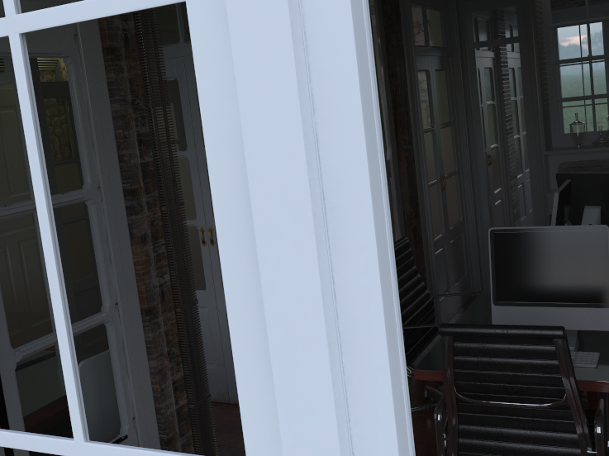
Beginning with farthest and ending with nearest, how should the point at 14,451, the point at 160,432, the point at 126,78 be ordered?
the point at 160,432 → the point at 126,78 → the point at 14,451

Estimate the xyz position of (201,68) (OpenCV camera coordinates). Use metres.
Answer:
(-0.11, -0.17, 0.76)

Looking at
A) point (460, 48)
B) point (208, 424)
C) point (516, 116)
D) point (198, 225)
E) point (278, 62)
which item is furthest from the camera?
point (516, 116)

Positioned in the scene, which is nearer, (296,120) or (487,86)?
(296,120)

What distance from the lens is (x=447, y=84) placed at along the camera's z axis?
19.7 ft

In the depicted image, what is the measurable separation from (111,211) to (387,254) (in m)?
2.04

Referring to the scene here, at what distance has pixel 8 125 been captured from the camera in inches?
89.2

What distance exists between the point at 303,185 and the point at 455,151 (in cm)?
557

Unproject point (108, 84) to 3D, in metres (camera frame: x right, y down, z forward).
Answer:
(-0.70, -0.51, 2.62)

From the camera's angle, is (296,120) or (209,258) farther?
(209,258)

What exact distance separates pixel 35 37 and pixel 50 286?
5.34 ft

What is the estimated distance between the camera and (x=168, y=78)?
446 cm

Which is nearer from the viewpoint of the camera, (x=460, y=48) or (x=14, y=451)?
(x=14, y=451)

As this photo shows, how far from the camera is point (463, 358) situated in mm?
2532

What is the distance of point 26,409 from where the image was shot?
2.32 meters

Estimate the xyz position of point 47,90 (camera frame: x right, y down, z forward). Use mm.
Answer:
(-831, -447, 2397)

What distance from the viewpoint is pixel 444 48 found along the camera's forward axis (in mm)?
5915

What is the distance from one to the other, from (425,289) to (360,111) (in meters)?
3.51

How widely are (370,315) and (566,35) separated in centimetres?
603

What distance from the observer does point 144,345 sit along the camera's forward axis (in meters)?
2.75

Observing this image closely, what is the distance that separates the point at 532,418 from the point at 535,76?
13.2ft

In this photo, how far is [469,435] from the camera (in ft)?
8.77

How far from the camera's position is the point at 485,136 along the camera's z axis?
6.97 m
